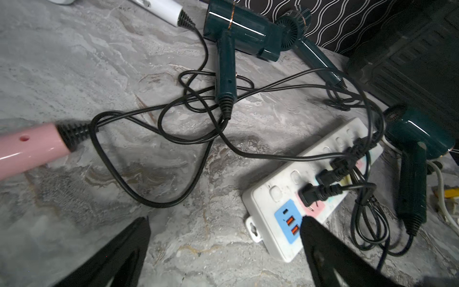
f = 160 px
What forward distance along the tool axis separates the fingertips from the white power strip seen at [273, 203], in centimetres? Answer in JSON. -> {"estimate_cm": 7.3}
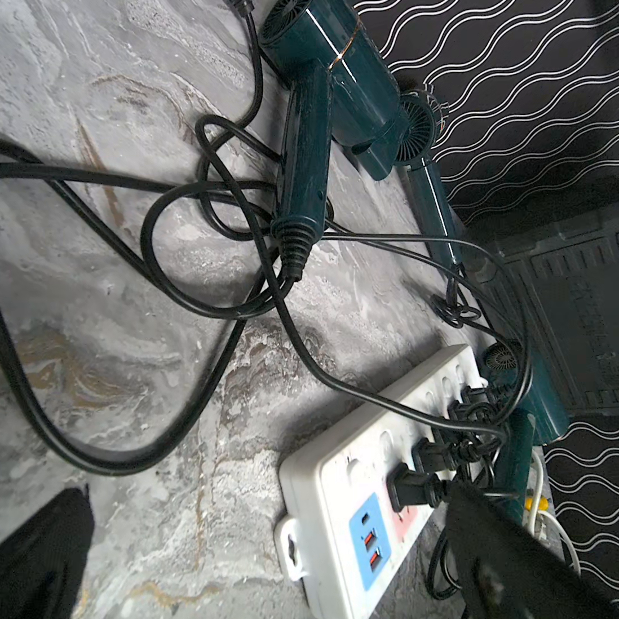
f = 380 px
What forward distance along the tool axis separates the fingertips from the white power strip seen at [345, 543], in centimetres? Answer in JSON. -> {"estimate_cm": 5.7}
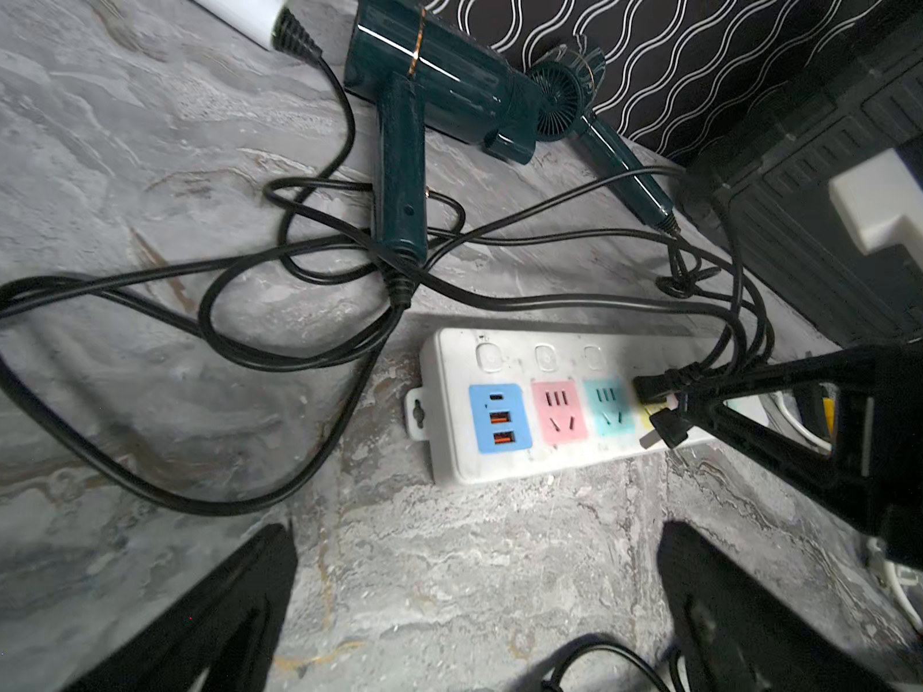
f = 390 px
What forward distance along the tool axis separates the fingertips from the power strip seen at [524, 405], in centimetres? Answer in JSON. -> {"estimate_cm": 11.3}
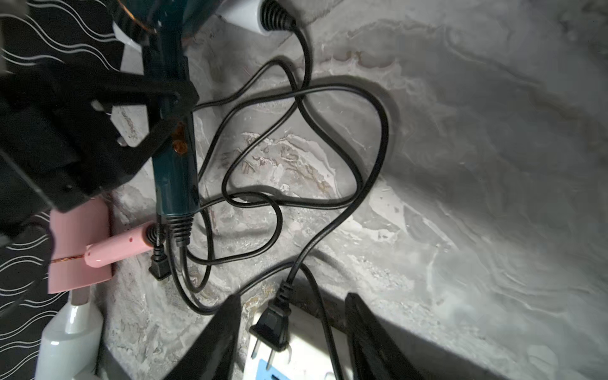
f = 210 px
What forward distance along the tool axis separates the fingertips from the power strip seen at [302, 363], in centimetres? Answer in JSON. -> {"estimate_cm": 2.0}
